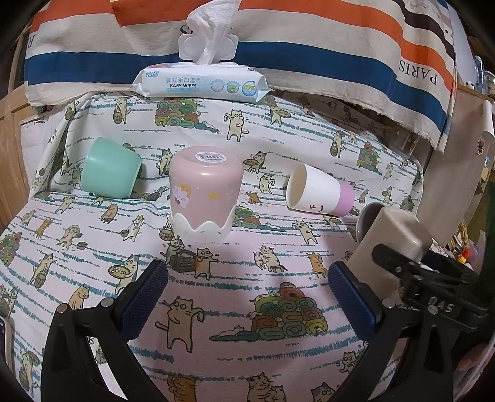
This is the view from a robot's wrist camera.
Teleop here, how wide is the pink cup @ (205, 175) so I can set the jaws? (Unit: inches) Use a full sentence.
The pink cup @ (205, 175) is approximately 2.9 inches in width.
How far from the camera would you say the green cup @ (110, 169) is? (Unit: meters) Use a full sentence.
In this image, the depth of the green cup @ (110, 169) is roughly 0.225 meters.
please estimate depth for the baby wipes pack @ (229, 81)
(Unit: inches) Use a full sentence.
The range from the camera to the baby wipes pack @ (229, 81) is 9.5 inches.
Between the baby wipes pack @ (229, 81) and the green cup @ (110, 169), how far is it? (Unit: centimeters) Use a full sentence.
Between the green cup @ (110, 169) and the baby wipes pack @ (229, 81), the distance is 21.9 centimeters.
